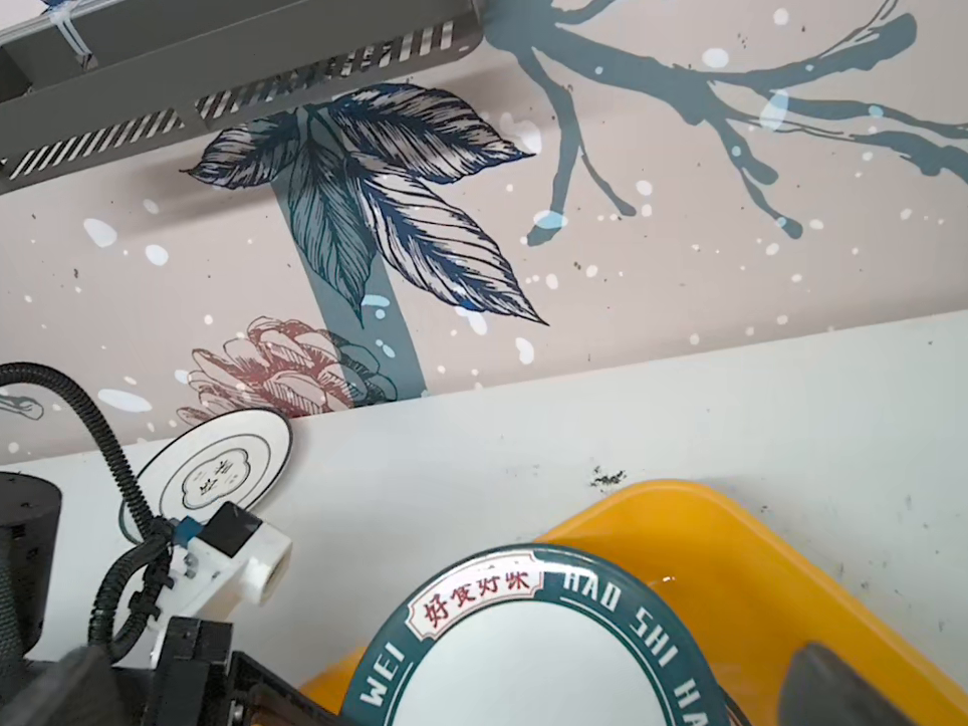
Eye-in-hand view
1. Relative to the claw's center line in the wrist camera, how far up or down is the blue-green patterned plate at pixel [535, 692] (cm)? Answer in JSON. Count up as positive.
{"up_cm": -21.3}
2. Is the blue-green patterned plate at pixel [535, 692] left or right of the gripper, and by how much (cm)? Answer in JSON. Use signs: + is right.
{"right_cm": 4.1}
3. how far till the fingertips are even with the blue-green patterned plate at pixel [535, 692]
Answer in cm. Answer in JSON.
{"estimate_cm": 14.6}
